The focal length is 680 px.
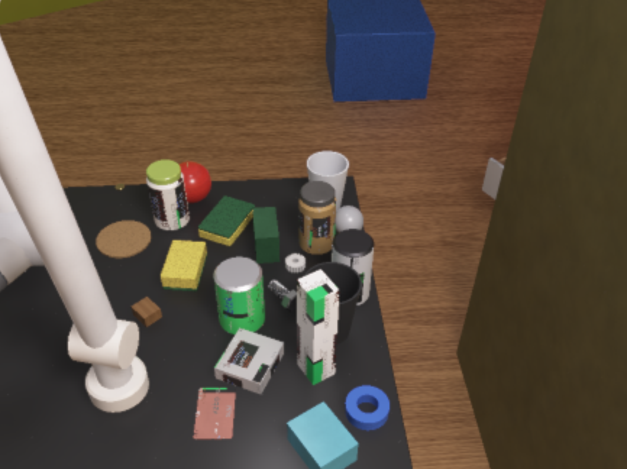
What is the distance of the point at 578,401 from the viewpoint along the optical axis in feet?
3.651

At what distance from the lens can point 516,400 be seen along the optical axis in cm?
140.1

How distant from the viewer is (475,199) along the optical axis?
7.715 ft

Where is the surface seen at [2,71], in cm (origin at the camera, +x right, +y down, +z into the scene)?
(-26.9, -14.0, 59.2)

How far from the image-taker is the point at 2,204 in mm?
966

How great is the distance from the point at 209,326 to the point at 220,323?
2.2 cm

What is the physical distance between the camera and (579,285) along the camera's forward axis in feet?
3.593

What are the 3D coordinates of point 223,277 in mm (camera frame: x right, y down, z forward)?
(-136, 65, 1021)

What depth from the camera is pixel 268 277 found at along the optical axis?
1176 millimetres

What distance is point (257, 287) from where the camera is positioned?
1.021 meters

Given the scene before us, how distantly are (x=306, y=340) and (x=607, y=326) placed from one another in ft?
1.490

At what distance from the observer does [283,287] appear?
112.5cm

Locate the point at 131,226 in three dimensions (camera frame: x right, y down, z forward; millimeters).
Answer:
(-341, -14, 1265)

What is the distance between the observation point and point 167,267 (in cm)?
114.5

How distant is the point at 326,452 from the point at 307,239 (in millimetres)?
422
